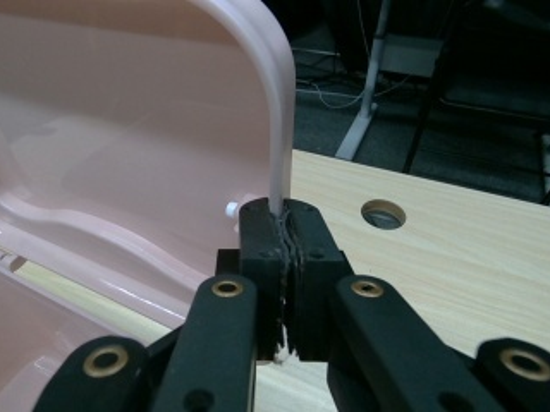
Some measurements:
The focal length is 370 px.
Q1. Estimate how far from the lens point <466, 224> is.
A1. It's 0.430 meters away.

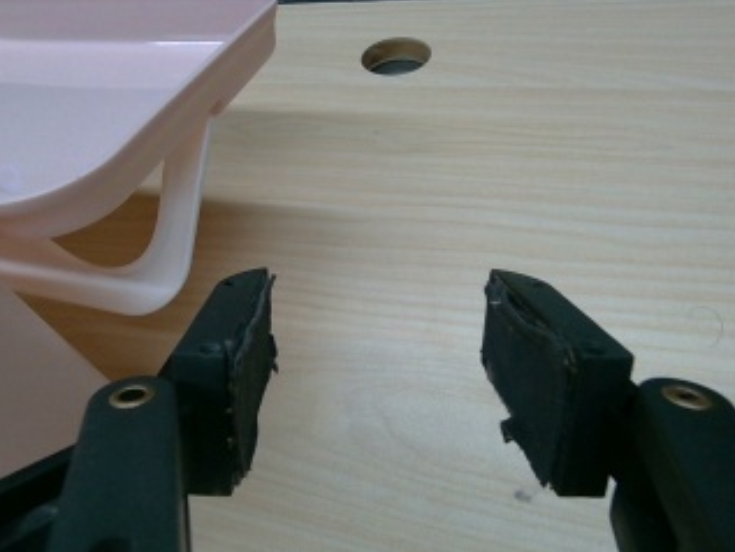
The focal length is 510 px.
Q2. Estimate how far from the lens point <28, 281> is.
A2. It's 0.191 meters away.

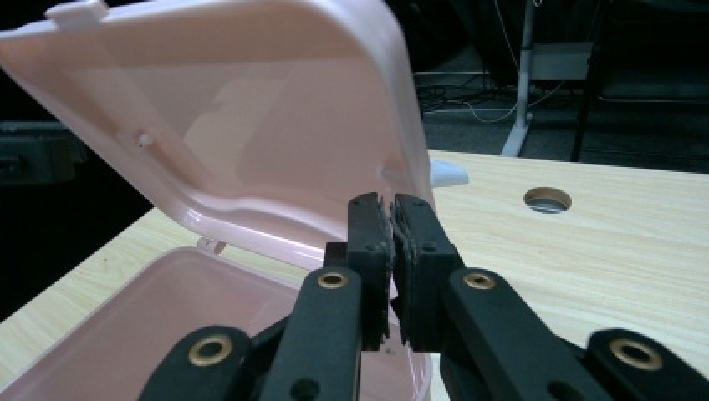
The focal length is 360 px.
Q3. Estimate how far from the lens point <472, 92> is.
A3. It's 2.099 meters away.

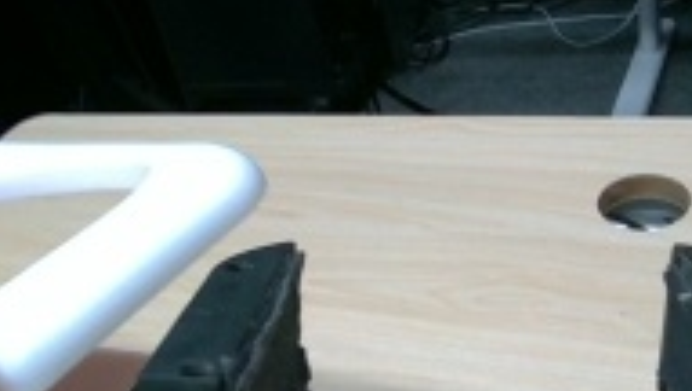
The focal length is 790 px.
Q4. Estimate how far from the lens point <639, 371> is.
A4. It's 0.331 meters away.

